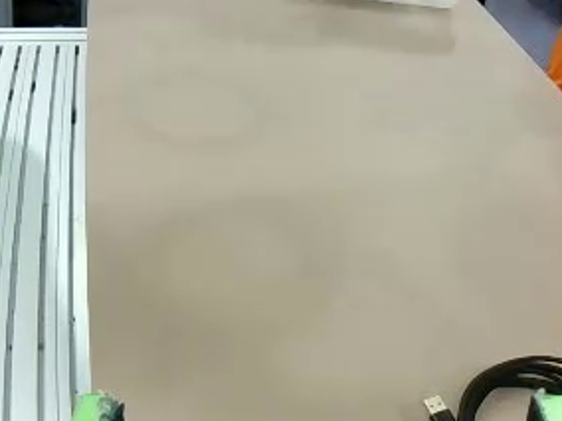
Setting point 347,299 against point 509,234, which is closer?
point 347,299

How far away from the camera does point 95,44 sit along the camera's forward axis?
78.1 centimetres

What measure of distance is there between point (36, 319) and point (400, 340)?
0.353 m

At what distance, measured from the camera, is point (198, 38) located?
0.826 metres

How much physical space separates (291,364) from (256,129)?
0.927ft

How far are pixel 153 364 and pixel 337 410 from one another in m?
0.126

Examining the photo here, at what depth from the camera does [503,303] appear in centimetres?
56.2

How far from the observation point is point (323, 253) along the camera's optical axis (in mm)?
575

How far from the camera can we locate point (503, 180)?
700mm

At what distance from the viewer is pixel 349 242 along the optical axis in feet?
1.939

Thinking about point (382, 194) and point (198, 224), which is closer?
point (198, 224)

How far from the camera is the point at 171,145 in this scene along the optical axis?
0.655 meters

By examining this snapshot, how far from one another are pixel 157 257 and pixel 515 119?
1.549 ft

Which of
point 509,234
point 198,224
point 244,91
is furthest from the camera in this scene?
point 244,91

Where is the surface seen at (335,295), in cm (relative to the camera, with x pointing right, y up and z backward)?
(4.1, -6.5, -54.3)

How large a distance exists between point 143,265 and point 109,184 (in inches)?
3.96

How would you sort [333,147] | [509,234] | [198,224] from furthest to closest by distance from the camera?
[333,147] > [509,234] > [198,224]

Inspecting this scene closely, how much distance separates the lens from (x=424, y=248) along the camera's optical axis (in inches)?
23.62

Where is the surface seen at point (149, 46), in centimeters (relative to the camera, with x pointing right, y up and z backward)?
(-15.1, 18.8, -79.6)

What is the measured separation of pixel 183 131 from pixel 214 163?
57 mm

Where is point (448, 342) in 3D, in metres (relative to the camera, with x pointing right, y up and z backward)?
(0.125, -0.099, -0.520)

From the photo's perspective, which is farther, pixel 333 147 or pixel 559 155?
pixel 559 155

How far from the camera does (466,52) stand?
92.0 cm
